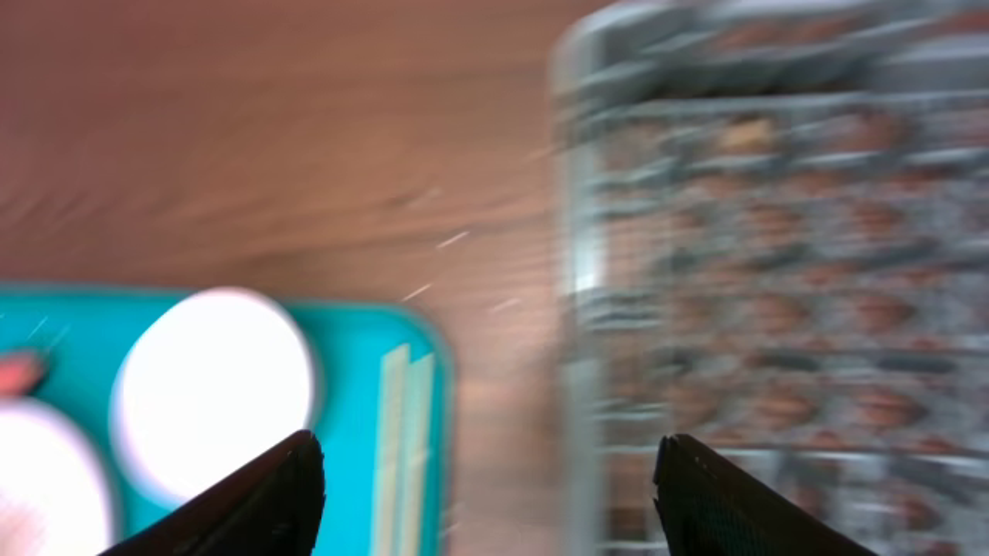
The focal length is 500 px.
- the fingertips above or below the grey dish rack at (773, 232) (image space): below
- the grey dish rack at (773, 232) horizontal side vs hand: right
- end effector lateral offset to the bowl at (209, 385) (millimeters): left 168
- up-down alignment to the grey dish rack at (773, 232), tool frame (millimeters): down 30
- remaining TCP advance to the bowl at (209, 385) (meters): 0.17
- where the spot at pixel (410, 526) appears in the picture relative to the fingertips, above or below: below
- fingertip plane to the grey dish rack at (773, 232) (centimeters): 22
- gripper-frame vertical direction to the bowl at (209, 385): down
